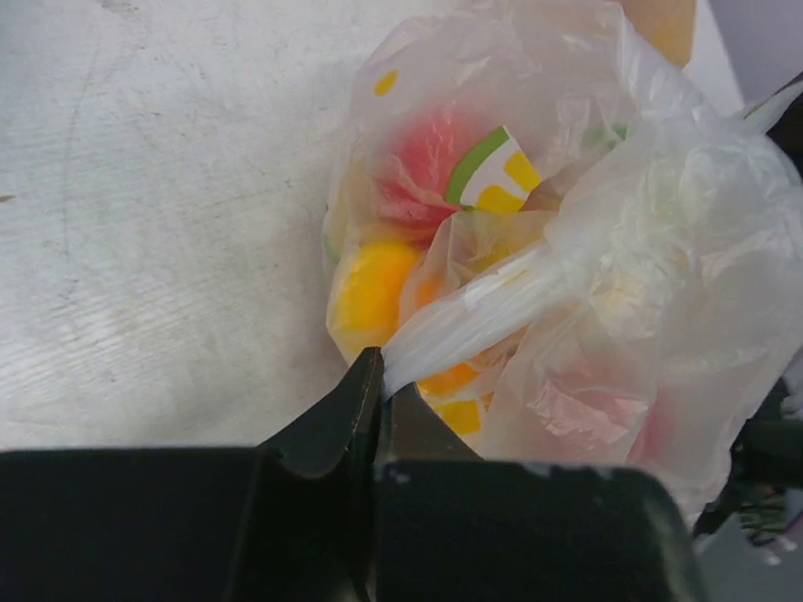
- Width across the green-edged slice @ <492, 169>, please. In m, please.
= 0.03
